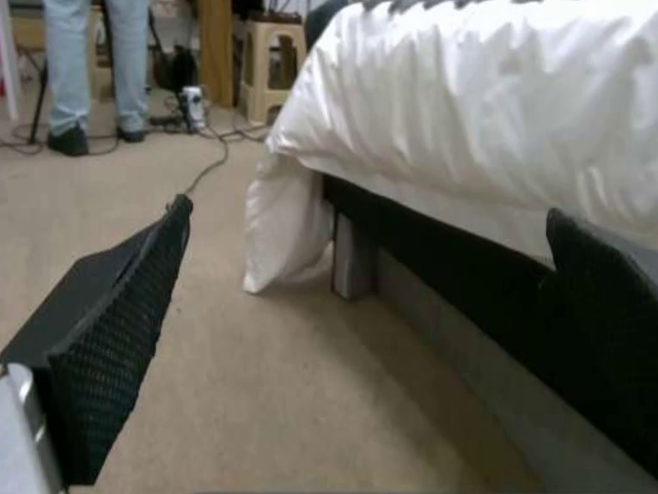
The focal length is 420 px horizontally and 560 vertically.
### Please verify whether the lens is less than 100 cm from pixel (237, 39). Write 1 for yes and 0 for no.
0

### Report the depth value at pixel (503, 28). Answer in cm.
~50.9 cm

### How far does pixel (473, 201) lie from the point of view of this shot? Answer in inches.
~21.9 in

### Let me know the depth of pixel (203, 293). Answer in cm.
~103.0 cm

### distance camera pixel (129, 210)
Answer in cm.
~137.9 cm

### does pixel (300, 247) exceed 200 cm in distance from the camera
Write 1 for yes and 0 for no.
0

